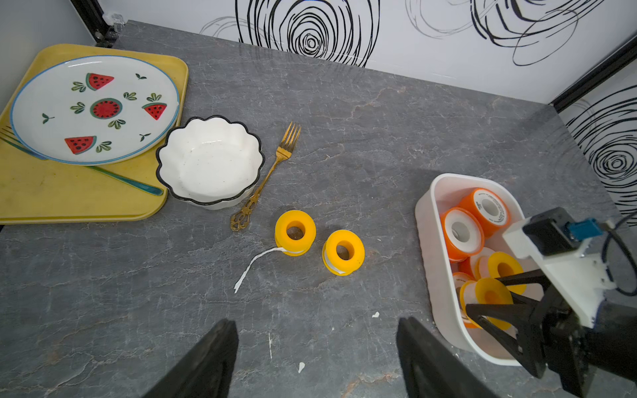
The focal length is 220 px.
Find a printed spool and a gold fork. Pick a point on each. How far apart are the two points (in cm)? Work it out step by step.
Printed spool: pixel (343, 238), depth ≈ 32.4 cm
Gold fork: pixel (240, 220), depth ≈ 32.5 cm
Gap across the image ≈ 15.3 cm
Depth gap = 32.5 − 32.4 = 0.1 cm
Distance = √(gap across the image² + depth gap²) = √(15.3² + 0.1²) = 15.3 cm
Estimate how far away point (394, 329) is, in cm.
30.9
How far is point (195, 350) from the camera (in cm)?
7.2
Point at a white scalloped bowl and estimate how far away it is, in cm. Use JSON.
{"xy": [211, 159], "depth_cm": 35.0}
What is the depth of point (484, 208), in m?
0.38
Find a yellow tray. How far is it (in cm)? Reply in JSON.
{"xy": [65, 199], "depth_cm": 29.2}
